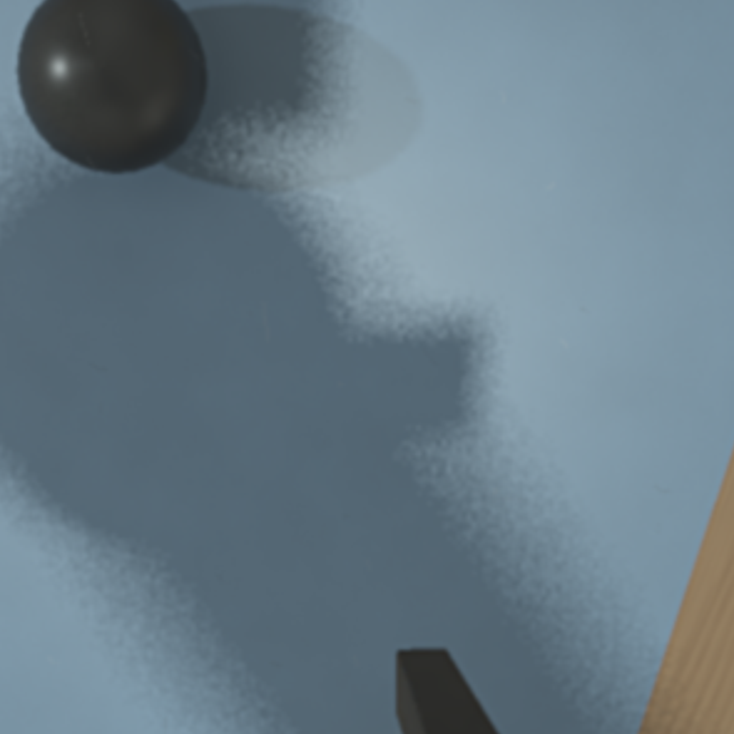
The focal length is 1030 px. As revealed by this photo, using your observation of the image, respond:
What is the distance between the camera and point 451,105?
266mm

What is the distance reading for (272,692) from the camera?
284mm

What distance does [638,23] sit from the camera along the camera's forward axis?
267 millimetres

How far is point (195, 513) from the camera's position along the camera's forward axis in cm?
27.4

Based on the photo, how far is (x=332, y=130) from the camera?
26.3 cm

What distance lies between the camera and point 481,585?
285 mm

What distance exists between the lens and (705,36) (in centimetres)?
27.0

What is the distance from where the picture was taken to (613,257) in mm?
275

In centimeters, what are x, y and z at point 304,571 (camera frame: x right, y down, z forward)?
(-1.7, 5.6, 28.0)

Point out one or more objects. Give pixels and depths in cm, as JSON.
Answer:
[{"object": "ball", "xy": [113, 73], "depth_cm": 21.5}]

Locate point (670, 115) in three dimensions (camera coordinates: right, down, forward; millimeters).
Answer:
(74, -61, 272)
